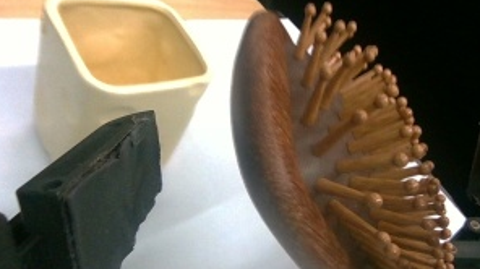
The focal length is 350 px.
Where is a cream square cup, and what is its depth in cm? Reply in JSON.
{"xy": [122, 65], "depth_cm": 26.3}
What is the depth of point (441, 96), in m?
1.078
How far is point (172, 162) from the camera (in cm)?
29.7
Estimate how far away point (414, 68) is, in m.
1.117
